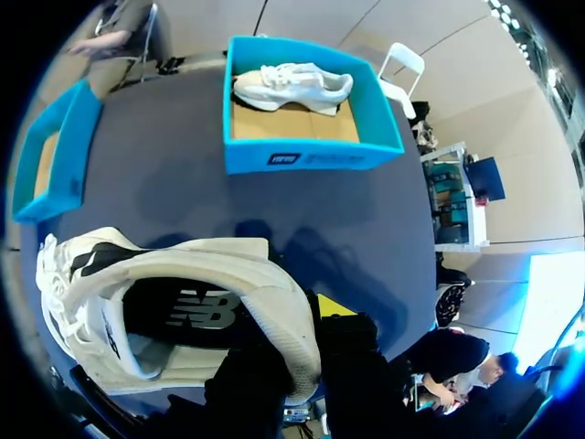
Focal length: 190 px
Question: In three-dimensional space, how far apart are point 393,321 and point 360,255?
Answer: 27.1 cm

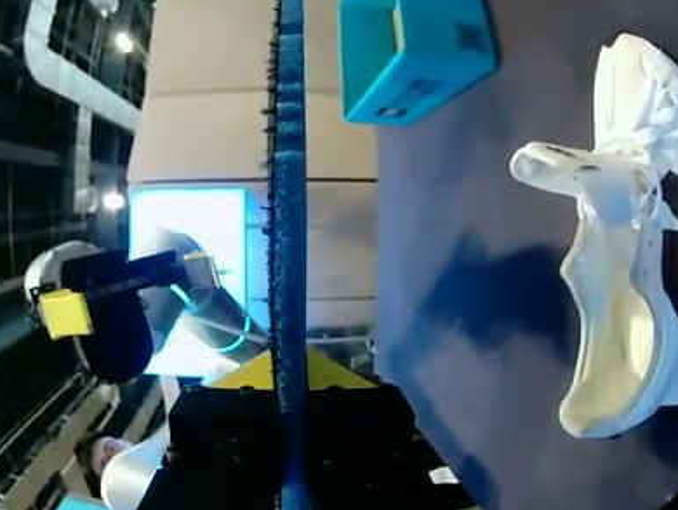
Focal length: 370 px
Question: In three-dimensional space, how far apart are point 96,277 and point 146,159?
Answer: 196.0 cm

